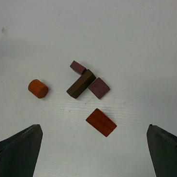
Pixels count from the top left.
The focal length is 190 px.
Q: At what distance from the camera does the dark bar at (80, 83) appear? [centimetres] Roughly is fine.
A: 35 centimetres
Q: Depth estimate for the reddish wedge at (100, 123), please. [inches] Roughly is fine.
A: 13 inches
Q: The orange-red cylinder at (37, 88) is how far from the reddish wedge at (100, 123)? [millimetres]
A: 140 millimetres
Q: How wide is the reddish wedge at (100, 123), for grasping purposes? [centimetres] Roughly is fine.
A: 3 centimetres
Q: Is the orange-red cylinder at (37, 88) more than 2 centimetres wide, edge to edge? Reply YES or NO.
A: YES
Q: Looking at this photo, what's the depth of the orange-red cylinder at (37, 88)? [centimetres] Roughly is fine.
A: 37 centimetres
